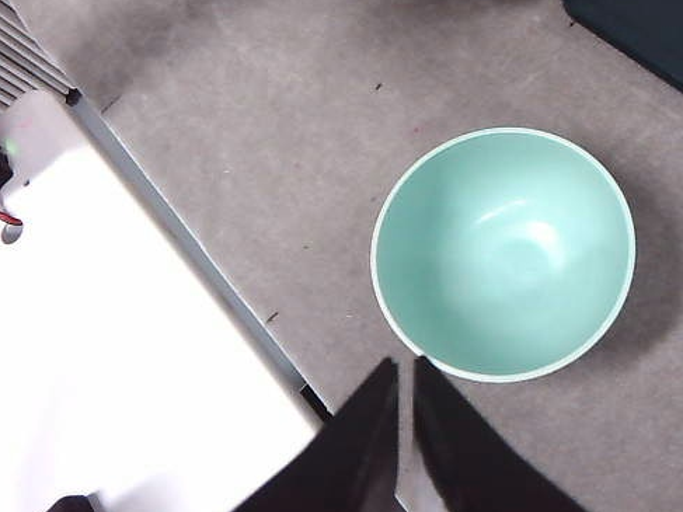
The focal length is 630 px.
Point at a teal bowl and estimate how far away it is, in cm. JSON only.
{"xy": [501, 256], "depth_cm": 33.8}
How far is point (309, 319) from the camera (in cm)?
36.4
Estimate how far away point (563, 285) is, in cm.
32.0
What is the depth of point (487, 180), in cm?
32.9
